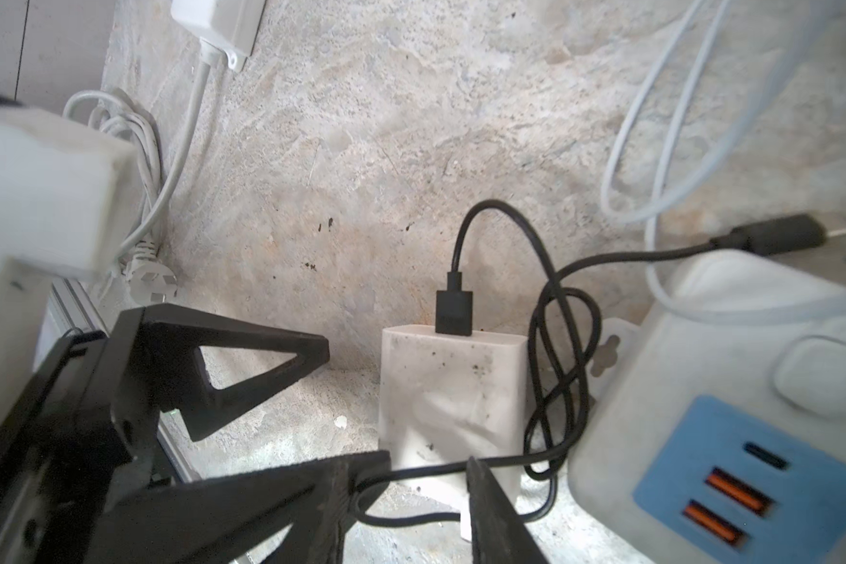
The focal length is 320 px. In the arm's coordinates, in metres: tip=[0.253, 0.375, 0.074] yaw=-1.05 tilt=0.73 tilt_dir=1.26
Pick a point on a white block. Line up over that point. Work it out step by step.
White block: pixel (453, 381)
Going straight down, the gripper lands at: (438, 450)
Gap right in the picture ~ 0.006 m
Gap up in the picture ~ 0.023 m
Picture right, in the arm's axes = (cos(yaw), sin(yaw)) = (cos(-1.05), sin(-1.05)) = (0.498, -0.867)
Picture up, in the arm's axes = (-sin(yaw), cos(yaw)) = (0.867, 0.498)
Move = gap right * picture right + gap up * picture up = 0.006 * (0.498, -0.867) + 0.023 * (0.867, 0.498) = (0.023, 0.006) m
Target = tip + move = (0.253, 0.375) + (0.023, 0.006) = (0.276, 0.381) m
Length of the move = sqrt(0.023**2 + 0.006**2) = 0.024 m
Lined up before moving (within 0.02 m)? 0.024 >= 0.02, so no
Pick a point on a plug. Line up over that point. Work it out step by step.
Plug: pixel (453, 299)
Going straight down, the gripper lands at: (438, 450)
Gap right in the picture ~ 0.003 m
Gap up in the picture ~ 0.050 m
Picture right, in the arm's axes = (cos(yaw), sin(yaw)) = (cos(-1.05), sin(-1.05)) = (0.498, -0.867)
Picture up, in the arm's axes = (-sin(yaw), cos(yaw)) = (0.867, 0.498)
Move = gap right * picture right + gap up * picture up = 0.003 * (0.498, -0.867) + 0.050 * (0.867, 0.498) = (0.045, 0.022) m
Target = tip + move = (0.253, 0.375) + (0.045, 0.022) = (0.298, 0.397) m
Length of the move = sqrt(0.045**2 + 0.022**2) = 0.050 m
Lined up before moving (within 0.02 m)? 0.050 >= 0.02, so no
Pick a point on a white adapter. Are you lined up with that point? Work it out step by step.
White adapter: pixel (218, 12)
Going straight down, the gripper lands at: (438, 450)
Gap right in the picture ~ -0.140 m
Gap up in the picture ~ 0.213 m
Picture right, in the arm's axes = (cos(yaw), sin(yaw)) = (cos(-1.05), sin(-1.05)) = (0.498, -0.867)
Picture up, in the arm's axes = (-sin(yaw), cos(yaw)) = (0.867, 0.498)
Move = gap right * picture right + gap up * picture up = -0.140 * (0.498, -0.867) + 0.213 * (0.867, 0.498) = (0.115, 0.227) m
Target = tip + move = (0.253, 0.375) + (0.115, 0.227) = (0.368, 0.602) m
Length of the move = sqrt(0.115**2 + 0.227**2) = 0.254 m
Lined up (within 0.02 m)? 0.254 >= 0.02, so no
